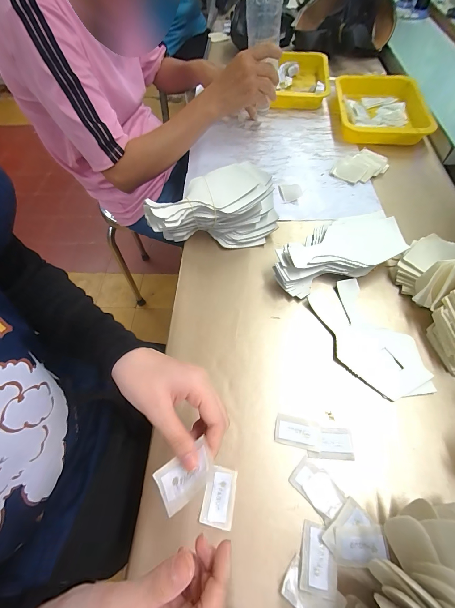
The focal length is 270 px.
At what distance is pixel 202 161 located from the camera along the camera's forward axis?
582mm

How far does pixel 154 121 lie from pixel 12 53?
0.31 metres

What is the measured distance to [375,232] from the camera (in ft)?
1.37

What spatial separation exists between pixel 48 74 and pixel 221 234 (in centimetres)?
38.8

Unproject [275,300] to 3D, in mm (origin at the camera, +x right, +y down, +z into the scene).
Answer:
(75, -6, 420)

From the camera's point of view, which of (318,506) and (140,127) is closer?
(318,506)

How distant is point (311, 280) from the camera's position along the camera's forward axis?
42.8cm

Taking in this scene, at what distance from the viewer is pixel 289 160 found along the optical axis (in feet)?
1.88

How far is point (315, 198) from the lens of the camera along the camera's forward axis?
0.51 m

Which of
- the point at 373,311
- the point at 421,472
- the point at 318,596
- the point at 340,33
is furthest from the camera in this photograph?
the point at 340,33

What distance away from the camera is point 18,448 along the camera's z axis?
24.5 centimetres

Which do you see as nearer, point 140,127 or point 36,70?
point 36,70

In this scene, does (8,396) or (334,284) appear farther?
(334,284)

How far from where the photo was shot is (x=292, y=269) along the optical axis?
1.341 feet

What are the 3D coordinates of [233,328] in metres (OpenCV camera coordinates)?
(0.010, 0.037, 0.404)

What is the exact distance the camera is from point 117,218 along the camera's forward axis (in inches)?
29.99

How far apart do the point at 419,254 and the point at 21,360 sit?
0.54m

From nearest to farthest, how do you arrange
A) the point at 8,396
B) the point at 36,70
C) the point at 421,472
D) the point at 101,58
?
the point at 8,396 < the point at 421,472 < the point at 36,70 < the point at 101,58

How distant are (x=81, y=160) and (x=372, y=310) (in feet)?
2.19

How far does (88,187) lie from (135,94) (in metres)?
0.25

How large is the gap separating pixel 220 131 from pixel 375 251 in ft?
1.51

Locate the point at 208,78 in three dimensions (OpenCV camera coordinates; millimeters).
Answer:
(-44, -513, 606)

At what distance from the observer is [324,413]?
34.0 cm
